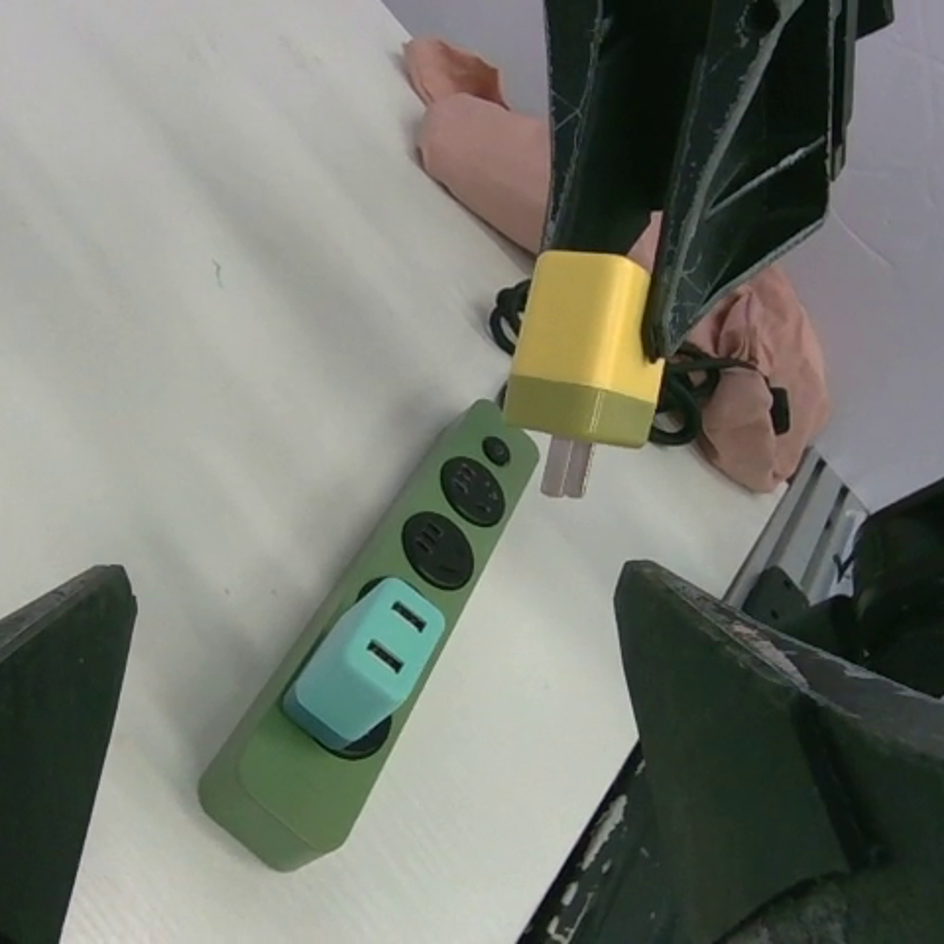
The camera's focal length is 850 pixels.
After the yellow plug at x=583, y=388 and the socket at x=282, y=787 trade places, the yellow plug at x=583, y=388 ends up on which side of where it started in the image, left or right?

left

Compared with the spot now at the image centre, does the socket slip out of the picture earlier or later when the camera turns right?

earlier

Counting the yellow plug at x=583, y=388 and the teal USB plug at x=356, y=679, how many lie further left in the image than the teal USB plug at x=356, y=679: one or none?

none

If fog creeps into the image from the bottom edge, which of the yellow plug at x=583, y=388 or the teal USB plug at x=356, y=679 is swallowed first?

the teal USB plug

